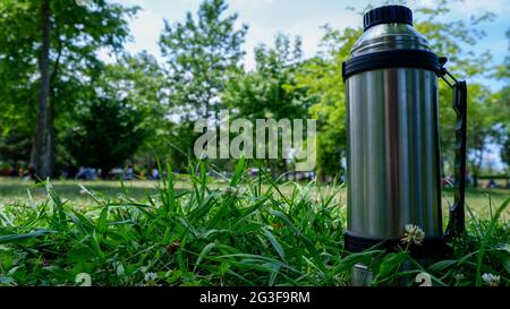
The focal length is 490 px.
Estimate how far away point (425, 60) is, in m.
0.536
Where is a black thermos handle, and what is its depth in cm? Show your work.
Pixel: (460, 155)
Opposite edges: (444, 58), (458, 234)
Apparent size = √((458 - 444)² + (234 - 58)²) = 177 px
Real size ≈ 21.6 cm
Distance from the camera = focal length · real size / apparent size = 490 · 21.6 / 177 = 59.8 cm
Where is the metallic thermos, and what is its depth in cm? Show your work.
Pixel: (398, 139)
Opposite edges: (393, 6), (400, 243)
Apparent size = √((400 - 393)² + (243 - 6)²) = 237 px
Real size ≈ 26.1 cm
Distance from the camera = focal length · real size / apparent size = 490 · 26.1 / 237 = 54.0 cm
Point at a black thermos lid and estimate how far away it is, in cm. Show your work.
Pixel: (388, 16)
Opposite edges: (363, 18), (411, 14)
Apparent size = √((411 - 363)² + (18 - 14)²) = 48 px
Real size ≈ 5.5 cm
Distance from the camera = focal length · real size / apparent size = 490 · 5.5 / 48 = 56.1 cm
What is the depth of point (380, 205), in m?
0.532
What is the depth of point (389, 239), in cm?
53.2
